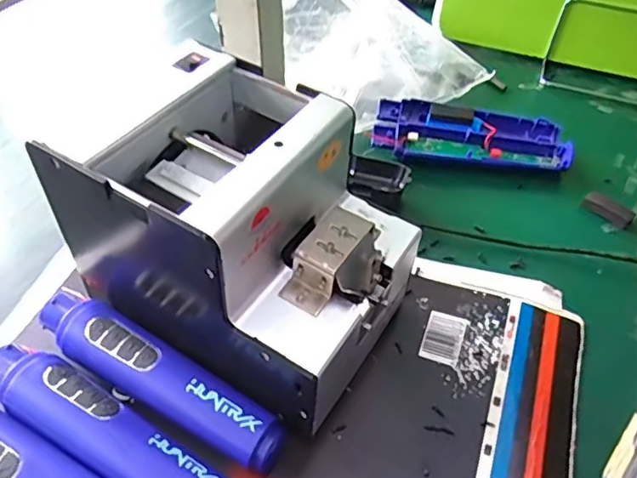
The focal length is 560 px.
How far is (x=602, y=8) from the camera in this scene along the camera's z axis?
0.563 metres

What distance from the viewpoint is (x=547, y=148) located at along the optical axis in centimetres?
50.4

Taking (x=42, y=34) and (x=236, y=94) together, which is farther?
(x=42, y=34)

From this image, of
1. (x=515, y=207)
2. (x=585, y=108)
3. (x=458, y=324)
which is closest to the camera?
(x=458, y=324)

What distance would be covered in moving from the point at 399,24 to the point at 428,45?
0.140ft

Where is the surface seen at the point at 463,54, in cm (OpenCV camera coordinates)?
(15.4, -19.7, 59.7)

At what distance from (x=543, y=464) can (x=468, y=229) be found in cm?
19.0

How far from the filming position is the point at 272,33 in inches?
18.51

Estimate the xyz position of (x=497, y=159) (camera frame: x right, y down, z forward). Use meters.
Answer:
(0.158, -0.070, 0.492)

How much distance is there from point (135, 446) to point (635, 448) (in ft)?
0.812

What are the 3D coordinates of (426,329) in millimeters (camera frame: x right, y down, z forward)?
(75, 63, 390)

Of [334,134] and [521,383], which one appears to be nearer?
[334,134]

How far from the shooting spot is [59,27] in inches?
32.51

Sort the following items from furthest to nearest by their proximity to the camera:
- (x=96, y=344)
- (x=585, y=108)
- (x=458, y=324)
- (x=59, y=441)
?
(x=585, y=108)
(x=458, y=324)
(x=96, y=344)
(x=59, y=441)

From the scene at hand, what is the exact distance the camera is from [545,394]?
356mm

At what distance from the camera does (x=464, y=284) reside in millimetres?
413

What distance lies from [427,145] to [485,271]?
14.3 centimetres

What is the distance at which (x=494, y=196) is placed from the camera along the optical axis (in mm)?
473

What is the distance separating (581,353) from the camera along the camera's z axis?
14.98 inches

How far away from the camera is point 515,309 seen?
0.394 metres

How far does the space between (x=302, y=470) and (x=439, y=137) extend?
0.316 m

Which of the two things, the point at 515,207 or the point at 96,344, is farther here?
the point at 515,207
